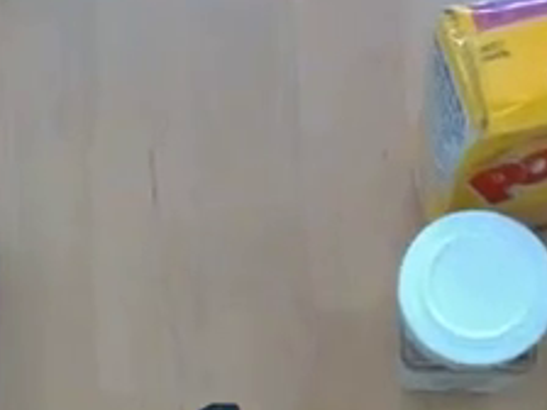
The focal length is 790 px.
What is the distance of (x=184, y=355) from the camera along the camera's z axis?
13.05 inches

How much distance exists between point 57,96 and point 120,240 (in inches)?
2.99

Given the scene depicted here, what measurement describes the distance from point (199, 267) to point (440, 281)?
0.484 feet

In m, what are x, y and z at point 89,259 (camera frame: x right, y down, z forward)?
(-0.079, 0.025, 0.351)

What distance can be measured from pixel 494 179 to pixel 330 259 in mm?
98

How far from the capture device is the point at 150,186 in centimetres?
35.7

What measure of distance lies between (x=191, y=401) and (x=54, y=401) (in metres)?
0.058

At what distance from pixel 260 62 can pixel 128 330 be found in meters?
0.133

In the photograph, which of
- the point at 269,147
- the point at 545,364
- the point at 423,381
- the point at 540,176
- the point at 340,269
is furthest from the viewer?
the point at 269,147

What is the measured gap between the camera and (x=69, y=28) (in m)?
0.388

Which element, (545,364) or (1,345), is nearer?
(545,364)

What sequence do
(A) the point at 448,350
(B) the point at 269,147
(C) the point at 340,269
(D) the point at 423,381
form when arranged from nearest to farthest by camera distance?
(A) the point at 448,350, (D) the point at 423,381, (C) the point at 340,269, (B) the point at 269,147

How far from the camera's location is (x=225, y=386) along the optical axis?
1.065 ft

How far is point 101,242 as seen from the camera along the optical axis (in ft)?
1.156

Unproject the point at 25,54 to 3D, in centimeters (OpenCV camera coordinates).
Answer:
(-11.3, -6.8, 38.7)

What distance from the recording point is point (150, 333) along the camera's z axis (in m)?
0.337

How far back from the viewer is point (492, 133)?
21.5cm

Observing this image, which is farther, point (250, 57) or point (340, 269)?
point (250, 57)

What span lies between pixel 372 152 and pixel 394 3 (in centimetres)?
7.2

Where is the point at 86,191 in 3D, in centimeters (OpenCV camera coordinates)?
(-8.1, -0.5, 36.1)

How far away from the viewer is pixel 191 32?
1.241 ft

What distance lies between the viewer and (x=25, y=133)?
1.227 ft
